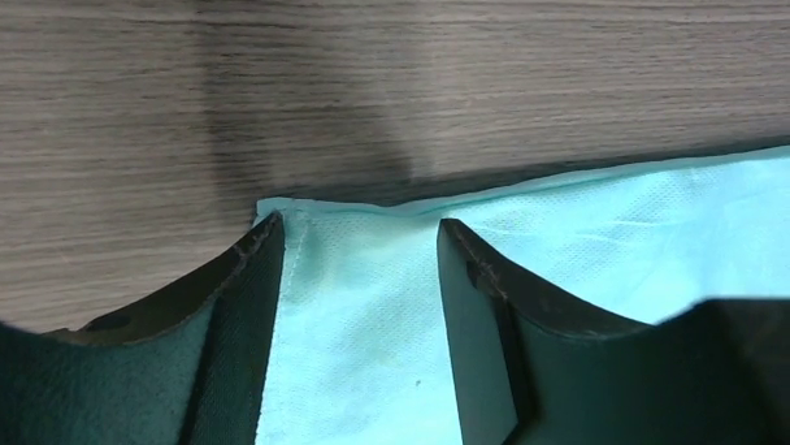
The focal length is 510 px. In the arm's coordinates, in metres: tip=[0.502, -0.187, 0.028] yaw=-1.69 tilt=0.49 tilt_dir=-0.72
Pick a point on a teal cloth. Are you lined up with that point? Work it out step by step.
Teal cloth: at (658, 237)
Spot straight below the gripper: (357, 209)
Gap right in the image ≈ 0.119 m
Gap up in the image ≈ -0.031 m
Image right, in the arm's axes = (cos(yaw), sin(yaw)) = (cos(-1.69), sin(-1.69)) = (-0.119, -0.993)
Image up, in the arm's axes = (-sin(yaw), cos(yaw)) = (0.993, -0.119)
Move = gap right × image right + gap up × image up = 0.119 × (-0.119, -0.993) + (-0.031) × (0.993, -0.119) = (-0.045, -0.114) m
Goal = tip + move = (0.502, -0.187) + (-0.045, -0.114) = (0.457, -0.301) m
Length of the move = √((-0.045)² + (-0.114)²) = 0.123 m
Lined up (within 0.02 m)? 0.123 ≥ 0.02, so no
